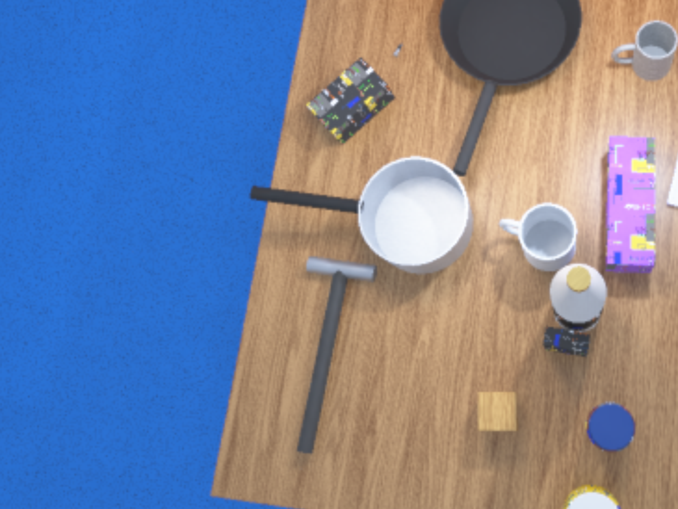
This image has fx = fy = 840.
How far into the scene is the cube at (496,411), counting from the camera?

Looks like 1.23 m.

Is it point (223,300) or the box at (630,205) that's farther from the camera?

Point (223,300) is the more distant one.

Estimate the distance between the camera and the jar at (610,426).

1.14 m or so.

